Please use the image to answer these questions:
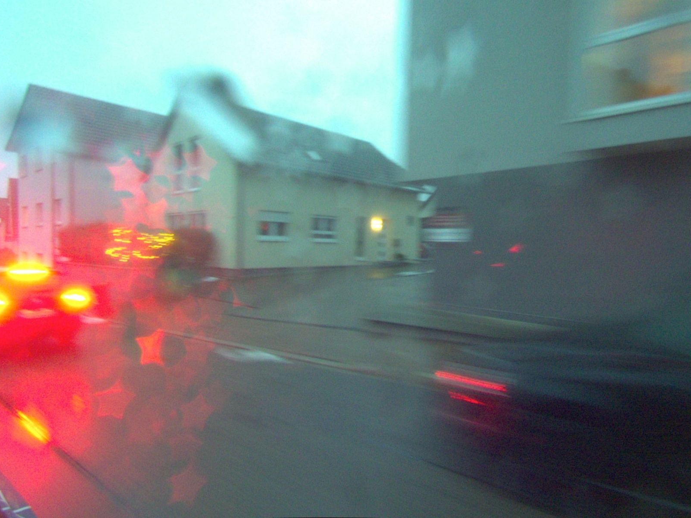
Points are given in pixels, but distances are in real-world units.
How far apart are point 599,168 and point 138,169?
823 inches

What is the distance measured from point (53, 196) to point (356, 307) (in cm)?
1870

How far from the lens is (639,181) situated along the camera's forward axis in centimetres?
591

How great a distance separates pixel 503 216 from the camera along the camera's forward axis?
7279 millimetres

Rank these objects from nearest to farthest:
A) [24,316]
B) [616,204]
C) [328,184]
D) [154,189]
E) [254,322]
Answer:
[616,204] < [24,316] < [254,322] < [328,184] < [154,189]

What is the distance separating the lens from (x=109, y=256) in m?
14.6

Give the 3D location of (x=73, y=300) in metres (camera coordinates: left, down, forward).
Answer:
(4.77, 0.70, 7.36)

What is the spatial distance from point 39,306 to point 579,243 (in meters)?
8.55

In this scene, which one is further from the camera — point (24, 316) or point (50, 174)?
point (50, 174)

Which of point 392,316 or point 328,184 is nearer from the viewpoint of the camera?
point 392,316

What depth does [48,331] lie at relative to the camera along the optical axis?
274 inches

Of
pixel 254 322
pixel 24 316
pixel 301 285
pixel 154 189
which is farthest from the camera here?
pixel 154 189

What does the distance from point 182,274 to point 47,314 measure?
8.25 metres

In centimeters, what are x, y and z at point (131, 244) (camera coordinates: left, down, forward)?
(710, -48, 1399)

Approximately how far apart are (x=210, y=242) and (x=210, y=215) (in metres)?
1.31

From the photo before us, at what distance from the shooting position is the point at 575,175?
647 centimetres

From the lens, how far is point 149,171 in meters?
20.5

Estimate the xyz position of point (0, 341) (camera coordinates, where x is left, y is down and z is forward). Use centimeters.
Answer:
(531, 123, 641)

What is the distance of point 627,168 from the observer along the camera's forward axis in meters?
6.01

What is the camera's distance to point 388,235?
22632 mm

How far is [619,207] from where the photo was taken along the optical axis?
20.0ft

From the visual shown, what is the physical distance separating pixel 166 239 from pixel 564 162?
40.9 ft

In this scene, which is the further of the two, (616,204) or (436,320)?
(436,320)
